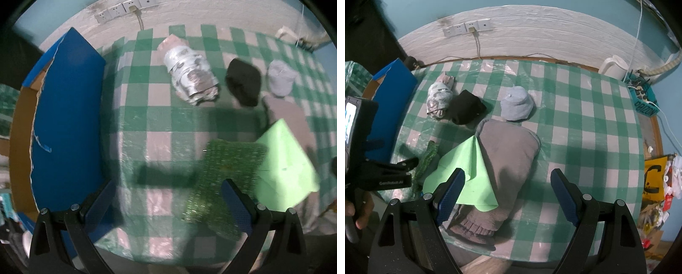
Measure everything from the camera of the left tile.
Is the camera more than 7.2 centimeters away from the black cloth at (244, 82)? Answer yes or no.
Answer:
Yes
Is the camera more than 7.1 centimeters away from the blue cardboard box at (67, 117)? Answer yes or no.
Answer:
Yes
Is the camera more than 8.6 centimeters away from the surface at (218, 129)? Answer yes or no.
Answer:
Yes
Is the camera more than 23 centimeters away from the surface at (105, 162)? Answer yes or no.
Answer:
No
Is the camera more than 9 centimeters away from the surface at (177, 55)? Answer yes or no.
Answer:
Yes
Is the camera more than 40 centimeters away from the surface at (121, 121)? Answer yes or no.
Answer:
No
